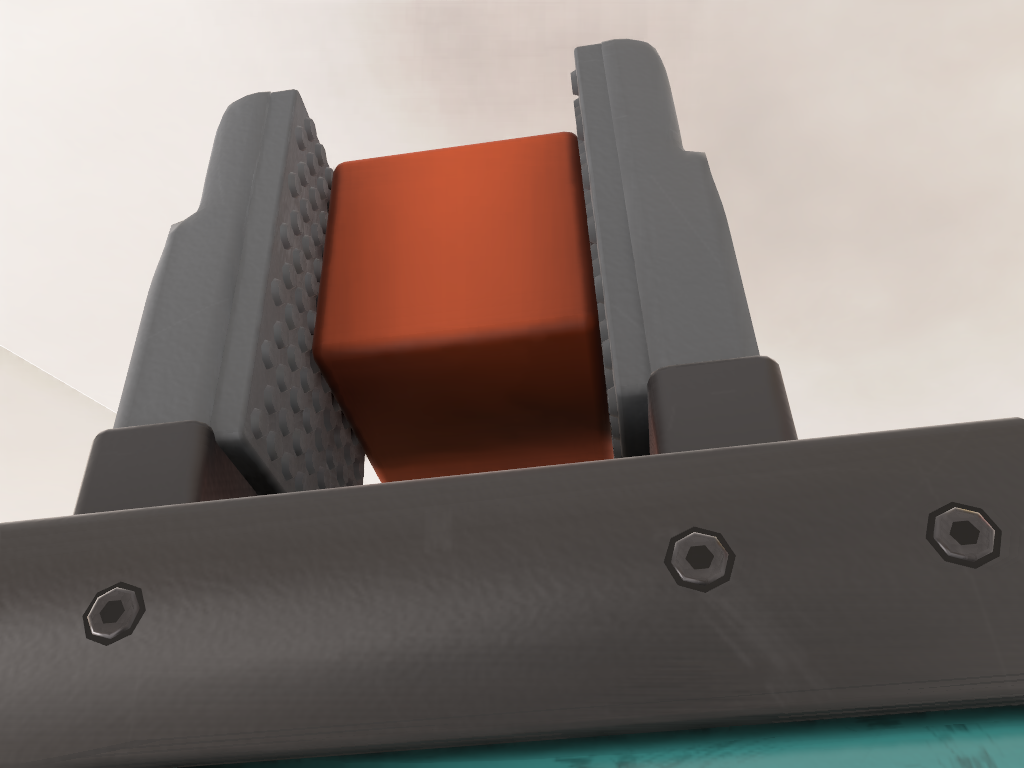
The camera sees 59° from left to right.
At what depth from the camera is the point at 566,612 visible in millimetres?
63

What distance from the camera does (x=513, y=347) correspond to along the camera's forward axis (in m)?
0.10

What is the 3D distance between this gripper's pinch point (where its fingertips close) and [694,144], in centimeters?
6.8

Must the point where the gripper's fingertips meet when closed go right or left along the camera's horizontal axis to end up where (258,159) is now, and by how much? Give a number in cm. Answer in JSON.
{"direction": "left", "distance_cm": 2.3}

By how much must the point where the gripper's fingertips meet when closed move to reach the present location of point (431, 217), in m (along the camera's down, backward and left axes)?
(0.008, 0.014, 0.003)

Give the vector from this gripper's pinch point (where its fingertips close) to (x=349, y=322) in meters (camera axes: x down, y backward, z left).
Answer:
(0.022, 0.022, 0.012)

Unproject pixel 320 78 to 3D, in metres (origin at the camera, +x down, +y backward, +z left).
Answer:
(-0.054, -0.161, 0.034)

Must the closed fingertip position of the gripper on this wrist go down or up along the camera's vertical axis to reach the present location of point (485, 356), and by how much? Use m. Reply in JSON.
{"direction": "down", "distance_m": 0.026}

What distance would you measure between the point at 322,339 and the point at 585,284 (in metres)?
0.03

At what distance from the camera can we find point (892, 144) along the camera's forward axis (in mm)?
180

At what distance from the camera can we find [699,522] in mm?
65

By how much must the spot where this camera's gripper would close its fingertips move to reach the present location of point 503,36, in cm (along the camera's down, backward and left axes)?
(-3.1, -2.8, -0.6)

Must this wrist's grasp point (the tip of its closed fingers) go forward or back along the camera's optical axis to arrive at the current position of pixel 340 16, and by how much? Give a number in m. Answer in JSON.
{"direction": "forward", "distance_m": 0.023}

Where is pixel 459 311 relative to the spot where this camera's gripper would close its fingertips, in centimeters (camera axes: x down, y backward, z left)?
(2.1, 2.3, -0.1)

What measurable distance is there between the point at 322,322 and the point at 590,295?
3.2cm

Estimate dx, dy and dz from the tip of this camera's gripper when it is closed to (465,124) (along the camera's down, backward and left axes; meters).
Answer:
(-0.020, -0.043, 0.002)

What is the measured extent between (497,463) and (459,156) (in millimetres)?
42

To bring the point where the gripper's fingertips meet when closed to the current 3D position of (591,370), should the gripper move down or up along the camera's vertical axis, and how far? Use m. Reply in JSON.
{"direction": "down", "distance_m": 0.027}

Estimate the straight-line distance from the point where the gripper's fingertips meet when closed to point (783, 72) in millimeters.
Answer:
73

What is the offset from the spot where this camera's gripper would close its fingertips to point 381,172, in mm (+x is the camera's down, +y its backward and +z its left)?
(1, 7, 10)
